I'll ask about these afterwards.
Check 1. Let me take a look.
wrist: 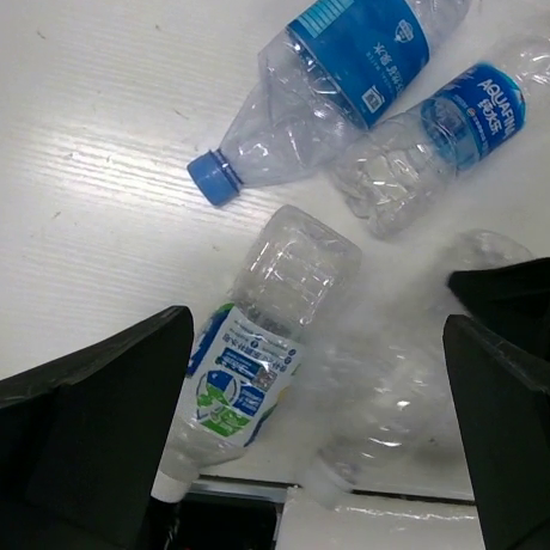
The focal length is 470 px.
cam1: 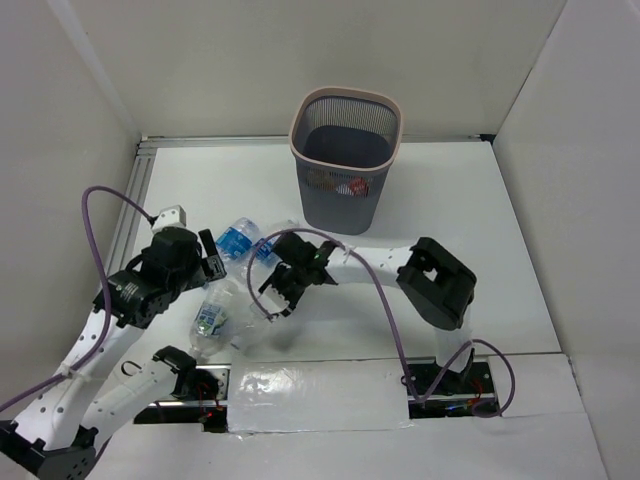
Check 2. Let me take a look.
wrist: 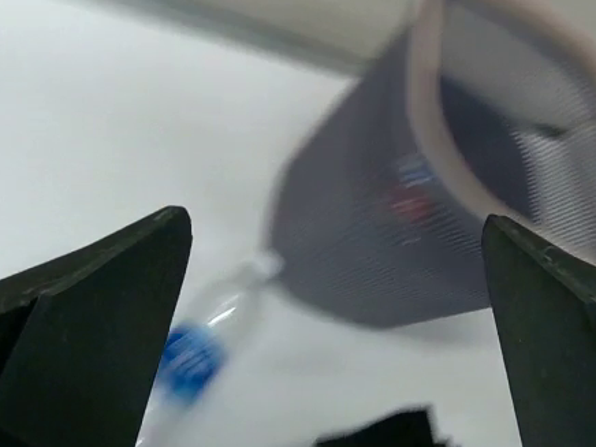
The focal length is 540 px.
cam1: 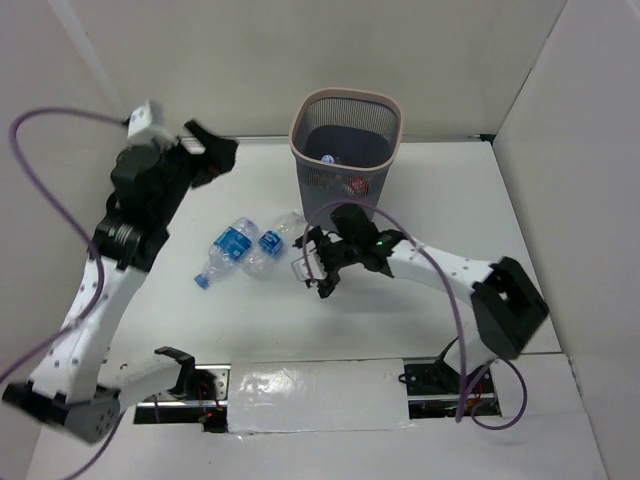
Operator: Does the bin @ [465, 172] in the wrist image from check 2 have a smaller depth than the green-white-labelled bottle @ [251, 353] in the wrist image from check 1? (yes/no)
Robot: no
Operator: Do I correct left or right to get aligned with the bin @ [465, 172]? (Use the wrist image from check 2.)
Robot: right
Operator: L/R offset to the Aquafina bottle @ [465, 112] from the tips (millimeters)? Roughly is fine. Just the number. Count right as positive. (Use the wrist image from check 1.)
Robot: 87
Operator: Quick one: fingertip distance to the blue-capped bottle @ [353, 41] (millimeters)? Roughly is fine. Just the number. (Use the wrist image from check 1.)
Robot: 206
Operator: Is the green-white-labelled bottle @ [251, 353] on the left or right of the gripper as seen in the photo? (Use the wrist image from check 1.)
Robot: left
